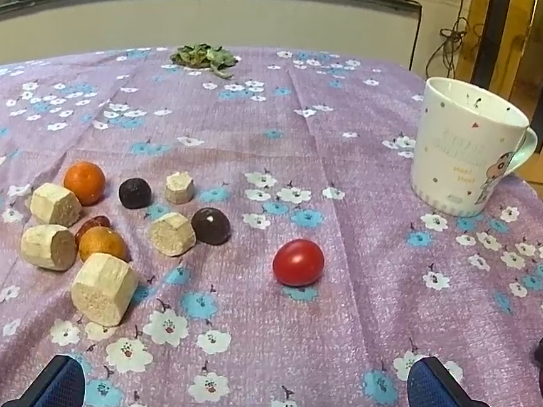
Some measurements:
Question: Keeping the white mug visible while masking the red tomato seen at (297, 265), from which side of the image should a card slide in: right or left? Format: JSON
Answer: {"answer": "left"}

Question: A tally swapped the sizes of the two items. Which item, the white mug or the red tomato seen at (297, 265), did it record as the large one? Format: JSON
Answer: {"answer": "the red tomato"}

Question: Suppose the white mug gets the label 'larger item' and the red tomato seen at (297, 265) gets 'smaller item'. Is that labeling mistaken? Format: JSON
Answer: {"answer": "no"}

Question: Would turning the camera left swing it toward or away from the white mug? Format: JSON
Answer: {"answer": "away from"}

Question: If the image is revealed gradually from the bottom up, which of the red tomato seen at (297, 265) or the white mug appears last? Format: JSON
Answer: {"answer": "the white mug"}

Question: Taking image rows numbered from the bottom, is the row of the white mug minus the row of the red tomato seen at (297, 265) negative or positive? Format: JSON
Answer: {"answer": "positive"}

